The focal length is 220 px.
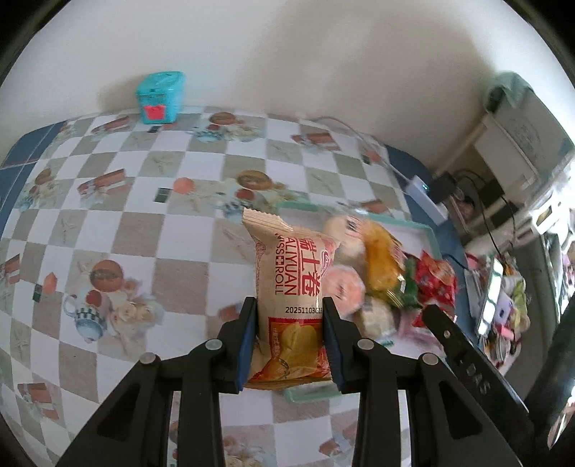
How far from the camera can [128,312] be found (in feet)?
0.611

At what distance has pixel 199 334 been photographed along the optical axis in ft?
0.665

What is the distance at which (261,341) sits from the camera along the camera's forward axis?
101 millimetres

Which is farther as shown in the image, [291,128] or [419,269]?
[291,128]

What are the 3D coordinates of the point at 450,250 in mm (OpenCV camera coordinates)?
(357, 6, 386)

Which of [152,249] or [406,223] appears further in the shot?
[406,223]

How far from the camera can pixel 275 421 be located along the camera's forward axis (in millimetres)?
179

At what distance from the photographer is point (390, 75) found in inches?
12.63

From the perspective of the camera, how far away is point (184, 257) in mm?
233

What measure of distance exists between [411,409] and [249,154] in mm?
364

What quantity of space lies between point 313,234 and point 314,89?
15.73 inches

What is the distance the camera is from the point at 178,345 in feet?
0.625

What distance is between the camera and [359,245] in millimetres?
249

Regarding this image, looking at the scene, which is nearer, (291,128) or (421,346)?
(421,346)

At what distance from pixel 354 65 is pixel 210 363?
0.494 m

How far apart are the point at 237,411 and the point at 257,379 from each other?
13.6 cm

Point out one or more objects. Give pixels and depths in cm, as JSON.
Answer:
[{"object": "beige Swiss roll packet", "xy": [293, 283], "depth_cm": 10.1}, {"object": "turquoise box", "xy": [160, 96], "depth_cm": 26.0}, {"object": "teal tray", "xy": [429, 234], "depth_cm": 34.4}]

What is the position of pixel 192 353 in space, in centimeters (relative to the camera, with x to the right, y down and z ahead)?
(-3.5, 4.0, 7.1)
